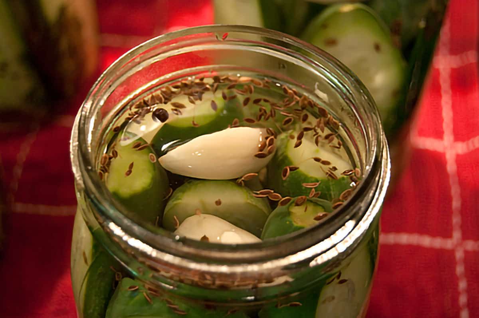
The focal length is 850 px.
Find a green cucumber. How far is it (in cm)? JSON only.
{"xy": [362, 50], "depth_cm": 28.4}
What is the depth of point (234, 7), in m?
0.28
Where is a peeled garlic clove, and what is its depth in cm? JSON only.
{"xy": [218, 155], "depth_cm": 22.5}
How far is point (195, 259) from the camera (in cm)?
18.3
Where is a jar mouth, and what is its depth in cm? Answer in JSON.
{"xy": [254, 253], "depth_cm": 18.1}
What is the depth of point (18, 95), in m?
0.35
